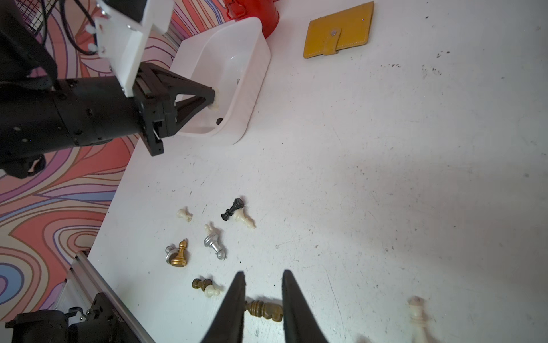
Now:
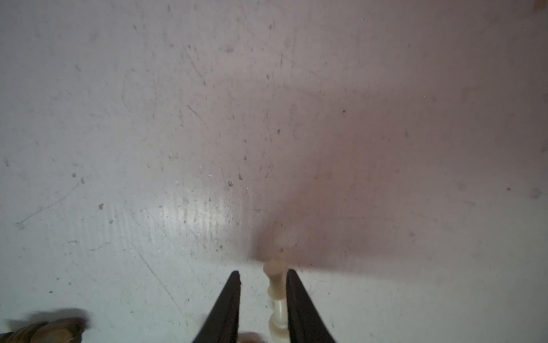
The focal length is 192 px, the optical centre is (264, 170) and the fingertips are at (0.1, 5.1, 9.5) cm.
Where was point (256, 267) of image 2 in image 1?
[400, 308]
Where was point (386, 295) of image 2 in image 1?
out of view
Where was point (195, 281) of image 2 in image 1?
[356, 304]
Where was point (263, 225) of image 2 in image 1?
[406, 279]
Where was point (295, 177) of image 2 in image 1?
[426, 254]
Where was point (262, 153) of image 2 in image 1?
[406, 238]
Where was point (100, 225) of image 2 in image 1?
[312, 255]
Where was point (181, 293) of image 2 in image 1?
[346, 311]
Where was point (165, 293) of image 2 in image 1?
[336, 307]
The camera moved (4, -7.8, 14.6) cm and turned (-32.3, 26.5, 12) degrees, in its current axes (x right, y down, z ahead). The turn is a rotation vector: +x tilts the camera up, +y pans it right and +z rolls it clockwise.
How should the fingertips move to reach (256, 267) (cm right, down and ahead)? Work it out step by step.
Same point in image 1: (400, 308)
Lens distortion: small
Corrected for the turn = (400, 308) rotated by (32.3, -26.5, -12) degrees = (290, 157)
Parallax in y = 157 - 267 = -110 px
Pixels from centre = 157 - 170 = -13 px
Depth = (focal length * move down - pixels from centre * move ahead) / parallax = (192 * (-7.8) - (-13) * 14.6) / (-110) = (-1497.6 - (-189.8)) / (-110) = -1307.8 / (-110) = 11.9 cm
Right of the camera: about -0.5 cm
Down from the camera: about 5.6 cm
From the fingertips = (right, down, depth) - fingertips = (-0.5, 5.6, 11.9) - (0.1, 5.1, 9.5) = (-0.6, 0.5, 2.4) cm
Would closing now pinch that exact spot? no
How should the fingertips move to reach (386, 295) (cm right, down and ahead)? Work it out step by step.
Same point in image 1: out of view, so can't triangulate
Depth: about 11.4 cm
Right of the camera: about 7.3 cm
Down from the camera: about 6.9 cm
From the fingertips = (right, down, depth) - fingertips = (7.3, 6.9, 11.4) - (0.1, 5.1, 9.5) = (7.2, 1.8, 1.9) cm
Would closing now pinch that exact spot? no
